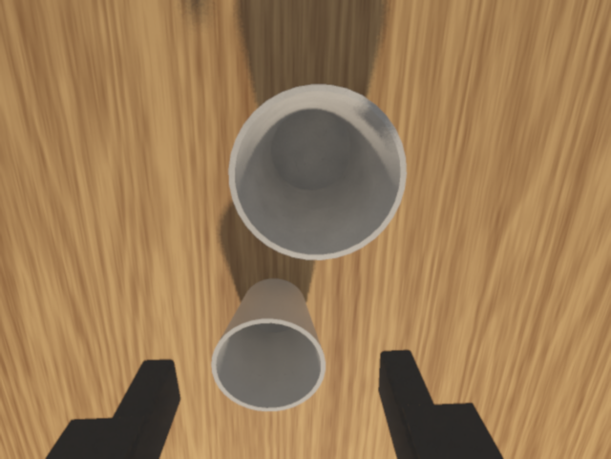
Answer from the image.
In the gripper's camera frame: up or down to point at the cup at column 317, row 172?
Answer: Up.
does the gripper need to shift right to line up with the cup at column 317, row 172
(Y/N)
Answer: Y.
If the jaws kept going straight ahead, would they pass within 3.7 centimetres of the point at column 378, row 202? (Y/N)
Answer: N.
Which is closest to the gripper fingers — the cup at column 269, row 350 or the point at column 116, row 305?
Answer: The cup at column 269, row 350.
